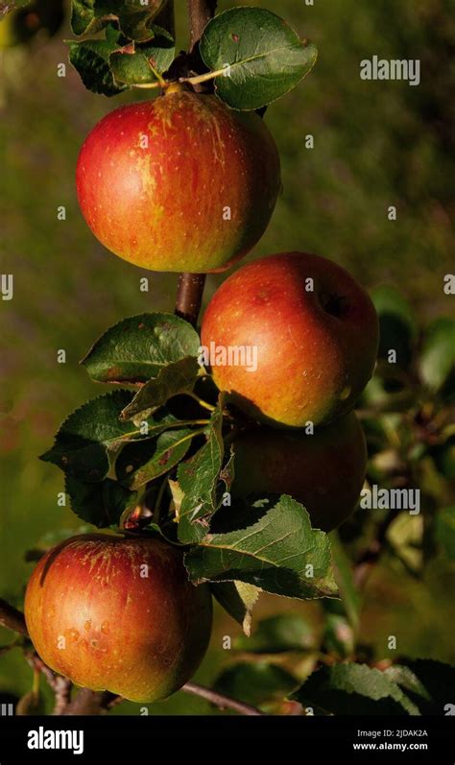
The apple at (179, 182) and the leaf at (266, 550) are 0.145 metres apart.
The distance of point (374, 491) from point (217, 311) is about 0.239 metres.
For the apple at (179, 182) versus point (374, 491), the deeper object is point (374, 491).
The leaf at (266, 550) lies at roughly 0.531 metres from the camera.
